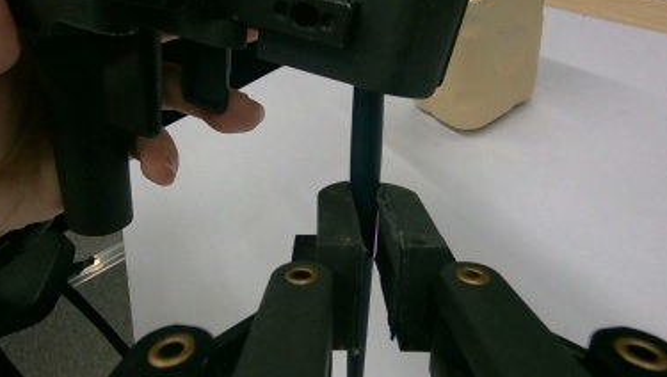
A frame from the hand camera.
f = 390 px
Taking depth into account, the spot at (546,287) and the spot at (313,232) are 6.0 inches apart.
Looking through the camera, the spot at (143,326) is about 10.6 inches away.
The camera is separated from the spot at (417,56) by 3.1 inches.
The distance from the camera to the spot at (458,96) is 11.3 inches.
